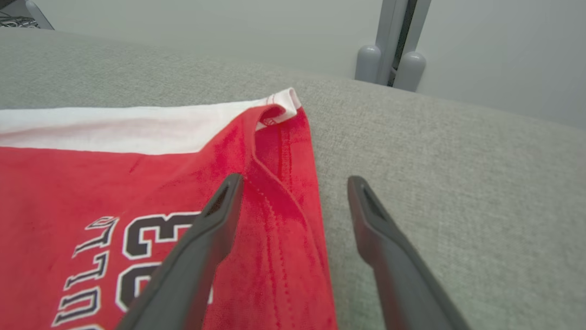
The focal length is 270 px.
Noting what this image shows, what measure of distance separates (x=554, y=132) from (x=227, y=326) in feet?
0.708

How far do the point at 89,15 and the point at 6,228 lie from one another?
2.522 feet

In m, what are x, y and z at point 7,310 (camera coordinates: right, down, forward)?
(-0.107, 0.055, 0.094)

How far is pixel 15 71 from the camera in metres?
0.229

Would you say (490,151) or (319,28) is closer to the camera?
(490,151)

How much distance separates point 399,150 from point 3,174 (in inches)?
8.35

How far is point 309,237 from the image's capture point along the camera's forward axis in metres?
0.106

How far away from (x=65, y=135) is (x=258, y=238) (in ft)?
0.460

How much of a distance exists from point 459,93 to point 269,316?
467 mm

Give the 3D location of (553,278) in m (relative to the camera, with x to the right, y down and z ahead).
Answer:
(0.103, 0.045, 0.097)

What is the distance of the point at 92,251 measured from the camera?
0.337 ft

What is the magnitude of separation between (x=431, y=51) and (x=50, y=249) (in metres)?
0.473

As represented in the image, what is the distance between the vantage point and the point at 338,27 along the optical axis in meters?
0.425

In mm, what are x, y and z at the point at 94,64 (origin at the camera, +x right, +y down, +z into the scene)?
(-173, -87, 229)

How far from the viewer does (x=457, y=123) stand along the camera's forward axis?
164mm

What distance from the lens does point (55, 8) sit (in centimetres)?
68.1

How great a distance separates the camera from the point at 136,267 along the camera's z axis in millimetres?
94

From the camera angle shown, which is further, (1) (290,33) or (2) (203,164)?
(1) (290,33)

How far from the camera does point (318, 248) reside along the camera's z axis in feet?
0.350

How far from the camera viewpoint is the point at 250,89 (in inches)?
7.47

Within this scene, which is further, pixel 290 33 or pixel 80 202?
pixel 290 33

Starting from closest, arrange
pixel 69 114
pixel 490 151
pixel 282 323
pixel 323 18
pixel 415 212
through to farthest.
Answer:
pixel 282 323 → pixel 415 212 → pixel 490 151 → pixel 69 114 → pixel 323 18

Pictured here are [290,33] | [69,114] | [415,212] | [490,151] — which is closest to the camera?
[415,212]
